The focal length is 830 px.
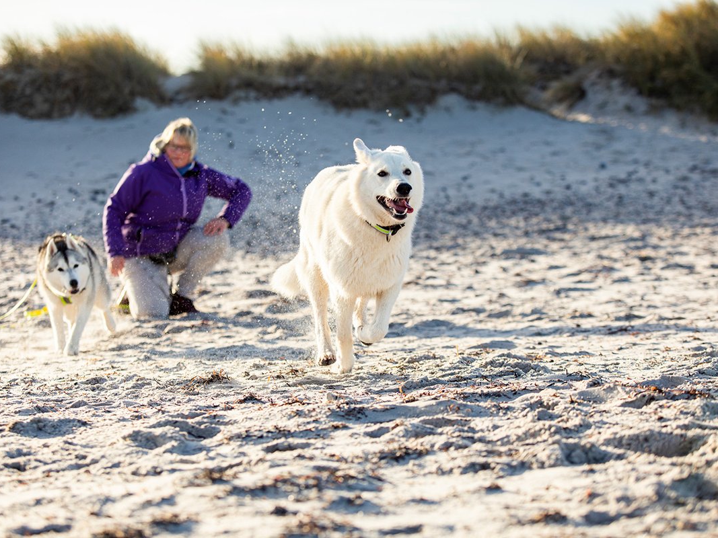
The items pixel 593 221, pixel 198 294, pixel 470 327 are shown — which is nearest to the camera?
pixel 470 327

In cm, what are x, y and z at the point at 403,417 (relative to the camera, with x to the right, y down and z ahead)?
(18, 60, 335)

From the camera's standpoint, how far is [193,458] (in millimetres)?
2904

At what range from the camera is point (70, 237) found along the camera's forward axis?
5651 mm

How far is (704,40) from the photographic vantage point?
13.6m

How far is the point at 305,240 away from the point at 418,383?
1436 millimetres

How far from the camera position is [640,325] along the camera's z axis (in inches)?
208

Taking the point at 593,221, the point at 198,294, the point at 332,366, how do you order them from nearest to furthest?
the point at 332,366, the point at 198,294, the point at 593,221

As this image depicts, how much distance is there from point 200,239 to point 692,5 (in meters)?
11.2

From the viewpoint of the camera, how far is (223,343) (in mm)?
5284

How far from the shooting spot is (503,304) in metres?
6.16

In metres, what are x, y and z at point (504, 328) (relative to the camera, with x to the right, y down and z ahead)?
(0.95, 0.39, 5.46)

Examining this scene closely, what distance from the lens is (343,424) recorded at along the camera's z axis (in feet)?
10.6

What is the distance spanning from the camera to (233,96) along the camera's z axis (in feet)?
43.3

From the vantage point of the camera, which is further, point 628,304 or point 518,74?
point 518,74

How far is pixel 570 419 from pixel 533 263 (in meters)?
4.66

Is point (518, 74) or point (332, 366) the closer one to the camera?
point (332, 366)

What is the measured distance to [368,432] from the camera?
3.15 metres

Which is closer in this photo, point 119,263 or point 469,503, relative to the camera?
point 469,503

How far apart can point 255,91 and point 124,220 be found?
745 cm

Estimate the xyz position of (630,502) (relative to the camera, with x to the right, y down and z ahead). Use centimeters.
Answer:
(78, 67, 239)

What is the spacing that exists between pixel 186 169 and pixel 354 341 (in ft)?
6.68

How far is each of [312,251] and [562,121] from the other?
9325mm
